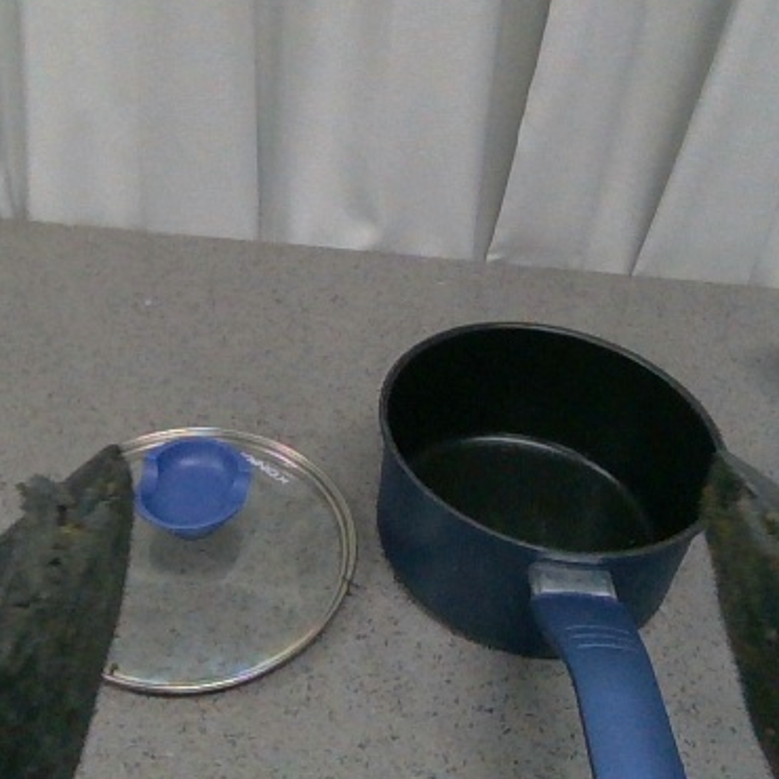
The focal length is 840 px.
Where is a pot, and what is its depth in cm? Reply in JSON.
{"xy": [550, 457], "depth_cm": 50.7}
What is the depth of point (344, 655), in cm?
39.1
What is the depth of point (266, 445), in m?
0.498
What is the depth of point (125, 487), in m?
0.096
